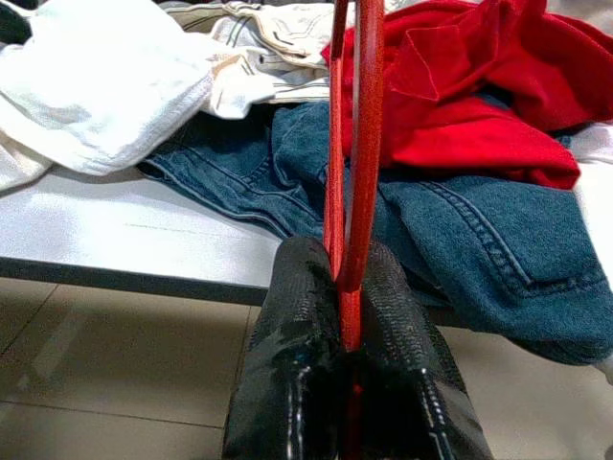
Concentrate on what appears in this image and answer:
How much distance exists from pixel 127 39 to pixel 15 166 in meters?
0.111

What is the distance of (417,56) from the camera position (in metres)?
0.214

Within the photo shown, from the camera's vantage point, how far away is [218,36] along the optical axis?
0.394 meters

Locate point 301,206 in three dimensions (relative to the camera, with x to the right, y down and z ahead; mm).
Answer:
(-1, -13, 255)

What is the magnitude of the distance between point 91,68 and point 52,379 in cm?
89.7

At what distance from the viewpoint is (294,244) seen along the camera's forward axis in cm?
8.3

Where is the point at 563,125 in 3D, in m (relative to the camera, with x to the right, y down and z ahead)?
(0.186, -0.072, 0.270)

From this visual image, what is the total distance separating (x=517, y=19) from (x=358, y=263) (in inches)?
9.72

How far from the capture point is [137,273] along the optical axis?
209 mm

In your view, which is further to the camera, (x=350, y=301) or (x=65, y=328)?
(x=65, y=328)

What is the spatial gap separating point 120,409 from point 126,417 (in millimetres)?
25

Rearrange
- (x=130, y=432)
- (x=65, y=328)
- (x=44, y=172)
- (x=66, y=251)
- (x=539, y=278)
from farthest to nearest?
(x=65, y=328), (x=130, y=432), (x=44, y=172), (x=66, y=251), (x=539, y=278)

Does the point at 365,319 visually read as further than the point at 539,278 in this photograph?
No

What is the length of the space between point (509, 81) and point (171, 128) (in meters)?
0.220

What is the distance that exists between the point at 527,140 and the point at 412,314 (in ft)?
0.647

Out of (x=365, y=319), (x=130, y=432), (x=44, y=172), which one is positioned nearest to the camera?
(x=365, y=319)

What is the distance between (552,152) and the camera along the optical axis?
0.686ft

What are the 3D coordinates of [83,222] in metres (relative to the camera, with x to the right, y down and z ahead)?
(-0.134, -0.002, 0.234)

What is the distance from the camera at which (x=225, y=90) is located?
0.292 metres

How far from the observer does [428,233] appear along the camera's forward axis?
0.184m

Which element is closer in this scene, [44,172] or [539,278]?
[539,278]

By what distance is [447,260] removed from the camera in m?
0.179

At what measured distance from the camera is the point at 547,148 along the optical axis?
211mm
